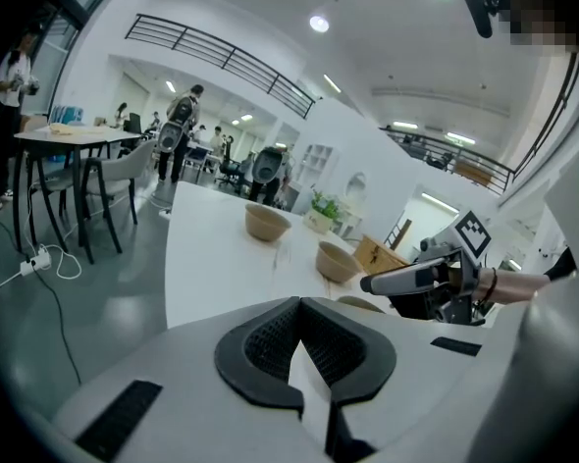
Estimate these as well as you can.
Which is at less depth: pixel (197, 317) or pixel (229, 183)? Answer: pixel (197, 317)
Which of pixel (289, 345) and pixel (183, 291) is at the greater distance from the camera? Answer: pixel (183, 291)
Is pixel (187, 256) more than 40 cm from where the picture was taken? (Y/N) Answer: N
